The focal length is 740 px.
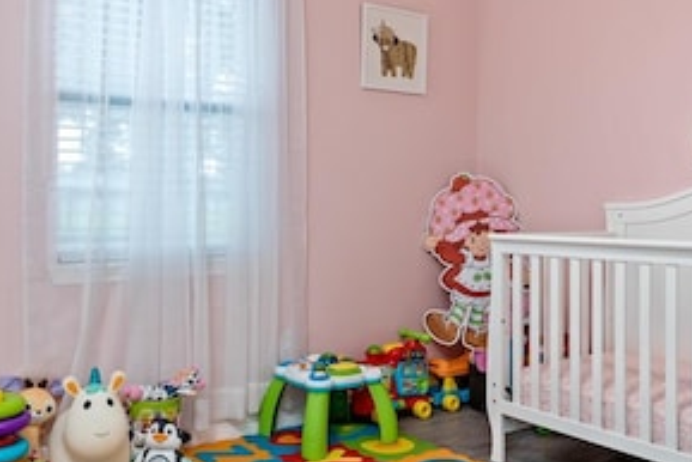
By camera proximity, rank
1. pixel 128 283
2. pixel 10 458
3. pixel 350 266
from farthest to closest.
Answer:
pixel 350 266
pixel 128 283
pixel 10 458

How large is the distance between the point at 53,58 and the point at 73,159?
0.35 m

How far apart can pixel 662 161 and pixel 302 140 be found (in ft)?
4.85

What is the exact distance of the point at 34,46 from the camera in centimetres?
251

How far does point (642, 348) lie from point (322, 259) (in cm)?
145

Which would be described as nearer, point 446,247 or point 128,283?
point 128,283

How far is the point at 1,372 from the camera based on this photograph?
2512 millimetres

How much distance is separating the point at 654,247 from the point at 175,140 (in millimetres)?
1708

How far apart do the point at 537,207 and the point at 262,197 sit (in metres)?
1.35

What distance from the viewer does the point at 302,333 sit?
316 centimetres

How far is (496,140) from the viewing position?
370cm

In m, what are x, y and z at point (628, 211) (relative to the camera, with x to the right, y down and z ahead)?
(1.16, -0.08, 3.00)

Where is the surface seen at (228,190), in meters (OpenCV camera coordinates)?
(-0.46, -0.16, 2.91)

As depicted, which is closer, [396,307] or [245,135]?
[245,135]

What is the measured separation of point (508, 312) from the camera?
273cm

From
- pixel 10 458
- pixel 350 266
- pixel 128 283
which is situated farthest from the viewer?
pixel 350 266

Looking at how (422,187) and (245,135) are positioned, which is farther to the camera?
(422,187)

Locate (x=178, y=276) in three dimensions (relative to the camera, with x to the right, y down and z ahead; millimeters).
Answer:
(-628, 170, 2780)

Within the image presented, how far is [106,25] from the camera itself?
8.65 feet

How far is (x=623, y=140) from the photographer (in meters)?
3.09

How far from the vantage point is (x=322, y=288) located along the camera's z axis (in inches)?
128

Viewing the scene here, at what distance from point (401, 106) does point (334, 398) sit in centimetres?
140

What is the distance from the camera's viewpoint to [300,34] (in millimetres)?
3097
